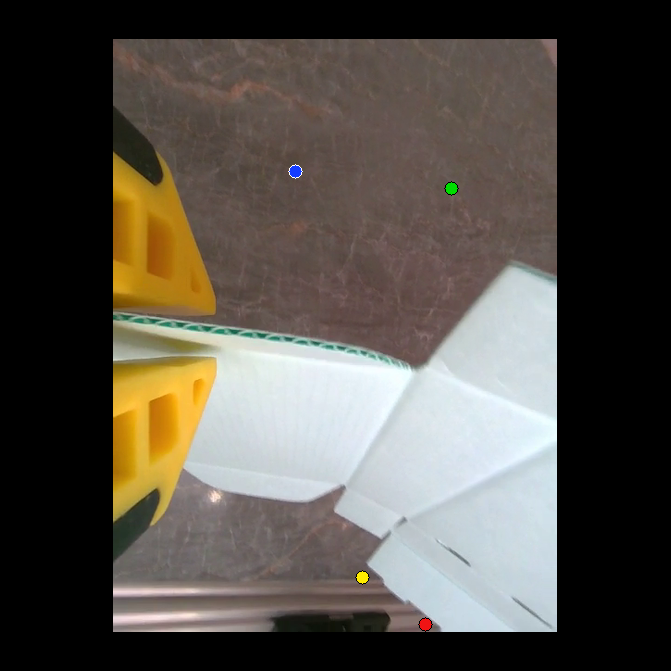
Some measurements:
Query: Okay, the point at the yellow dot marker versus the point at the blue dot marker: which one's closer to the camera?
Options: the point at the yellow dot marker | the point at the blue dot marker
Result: the point at the blue dot marker
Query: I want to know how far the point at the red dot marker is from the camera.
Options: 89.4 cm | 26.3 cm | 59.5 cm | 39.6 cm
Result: 59.5 cm
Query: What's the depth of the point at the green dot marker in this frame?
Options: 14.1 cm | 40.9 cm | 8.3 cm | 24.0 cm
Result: 40.9 cm
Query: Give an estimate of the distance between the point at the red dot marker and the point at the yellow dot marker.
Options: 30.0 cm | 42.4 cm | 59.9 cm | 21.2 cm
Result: 21.2 cm
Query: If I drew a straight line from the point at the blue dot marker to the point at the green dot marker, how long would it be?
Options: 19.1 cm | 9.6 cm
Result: 19.1 cm
